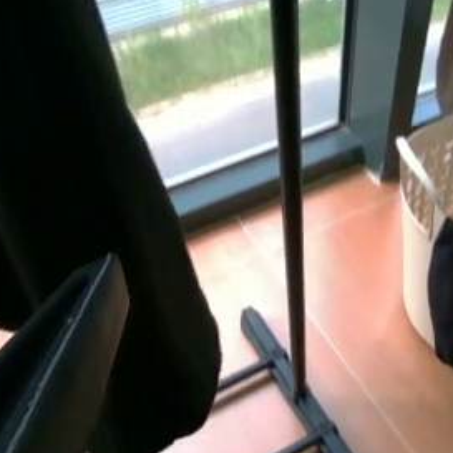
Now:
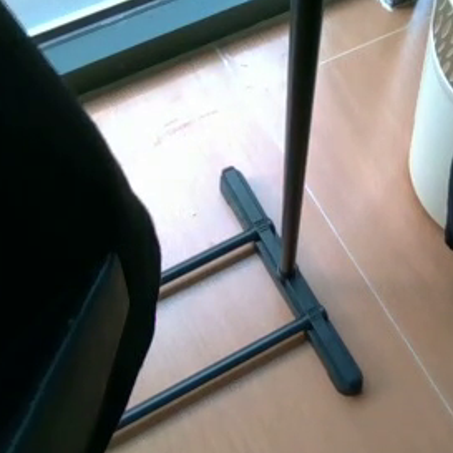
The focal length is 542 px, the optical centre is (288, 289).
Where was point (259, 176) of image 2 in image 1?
[275, 316]
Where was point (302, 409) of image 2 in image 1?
out of view
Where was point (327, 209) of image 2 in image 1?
[336, 343]
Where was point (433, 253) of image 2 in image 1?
[433, 375]
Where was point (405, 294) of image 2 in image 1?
[409, 413]
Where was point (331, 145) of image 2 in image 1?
[336, 288]
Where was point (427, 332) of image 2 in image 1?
[431, 447]
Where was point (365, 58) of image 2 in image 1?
[362, 221]
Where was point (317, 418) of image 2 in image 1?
out of view
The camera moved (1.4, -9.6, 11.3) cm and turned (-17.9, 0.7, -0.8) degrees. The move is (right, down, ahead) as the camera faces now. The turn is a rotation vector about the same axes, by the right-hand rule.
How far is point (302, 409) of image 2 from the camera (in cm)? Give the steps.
Same point in image 1: out of view, so can't triangulate
Depth: about 86.2 cm
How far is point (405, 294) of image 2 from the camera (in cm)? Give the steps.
Same point in image 1: (409, 413)
Lens distortion: small
With the camera's turn undone = (409, 413) rotated by (17.9, -0.7, 0.8) degrees = (399, 243)
Shift in y = 243 - 294 = -51 px
Pixels from centre = 243 - 289 = -46 px
Depth = (focal length * move down - pixels from centre * move ahead) / shift = (542 * (-9.6) - (-46) * 11.3) / (-51) = (-5203.2 - (-519.8)) / (-51) = -4683.4 / (-51) = 91.8 cm
